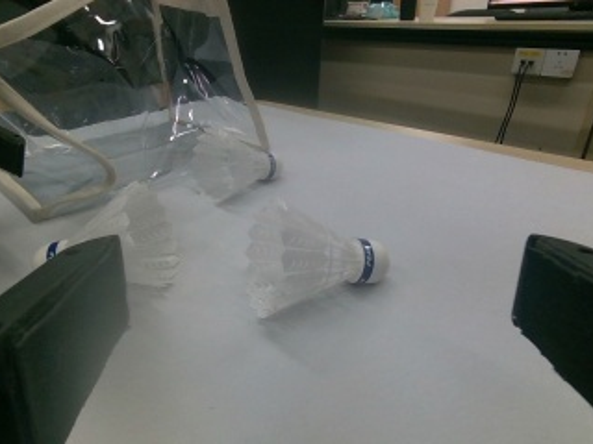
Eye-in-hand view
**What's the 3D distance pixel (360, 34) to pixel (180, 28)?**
155.8 cm

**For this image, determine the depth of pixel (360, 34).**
173.9 cm

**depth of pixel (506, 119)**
150.7 cm

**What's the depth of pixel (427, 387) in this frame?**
17.6 cm

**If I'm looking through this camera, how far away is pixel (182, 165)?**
42.0 cm

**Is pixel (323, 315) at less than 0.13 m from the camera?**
no

